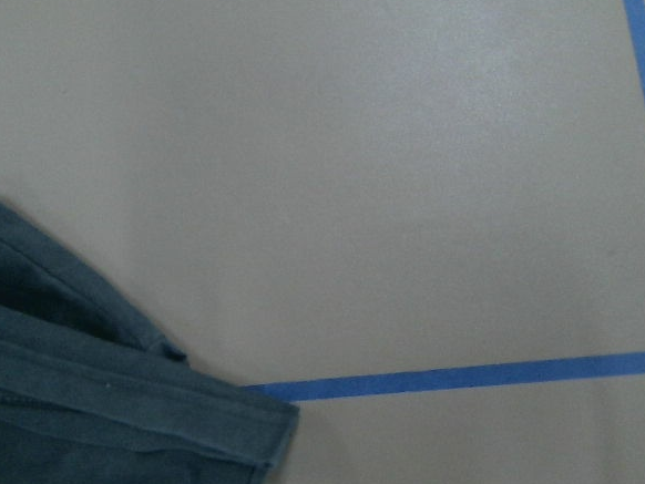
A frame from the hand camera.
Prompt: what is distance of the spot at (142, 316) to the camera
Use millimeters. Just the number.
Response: 275

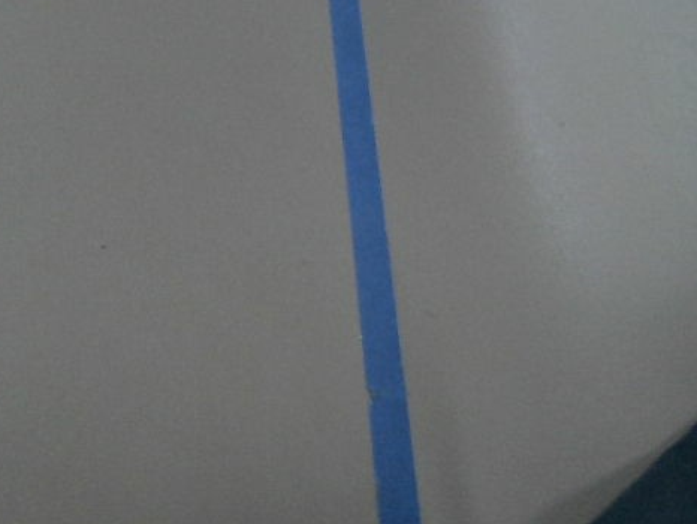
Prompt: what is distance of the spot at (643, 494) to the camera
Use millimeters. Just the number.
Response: 173

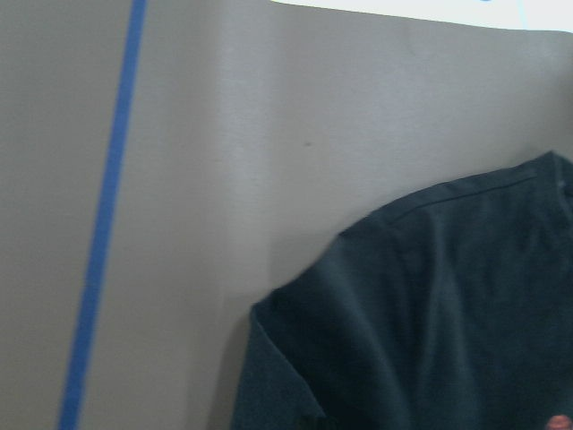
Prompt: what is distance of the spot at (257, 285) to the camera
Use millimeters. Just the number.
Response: 235

